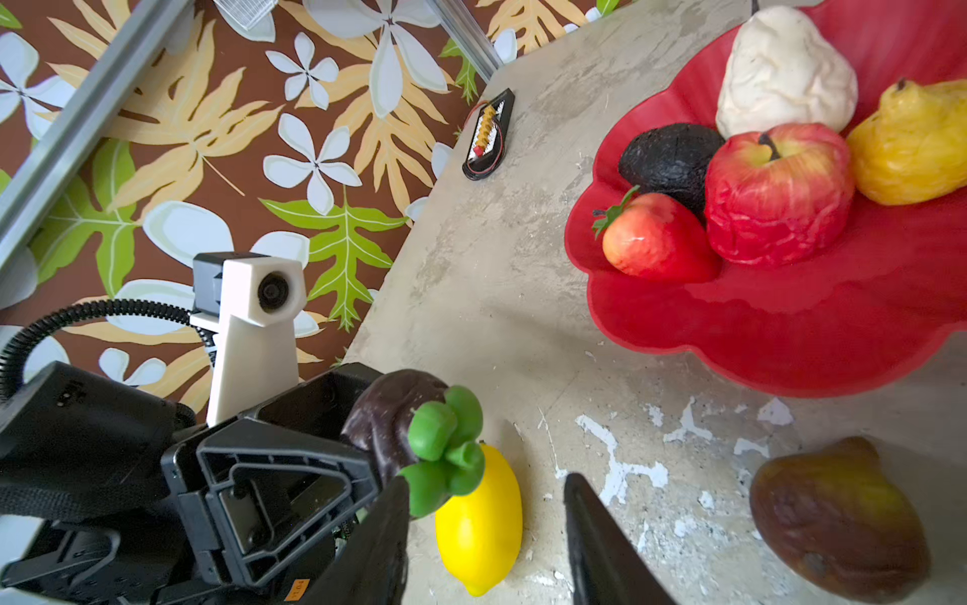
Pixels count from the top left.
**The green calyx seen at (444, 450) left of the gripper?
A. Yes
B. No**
A

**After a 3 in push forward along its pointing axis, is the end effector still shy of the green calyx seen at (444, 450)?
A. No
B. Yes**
A

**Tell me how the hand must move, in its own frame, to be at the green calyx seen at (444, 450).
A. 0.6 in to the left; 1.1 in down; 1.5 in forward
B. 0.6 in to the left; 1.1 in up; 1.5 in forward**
A

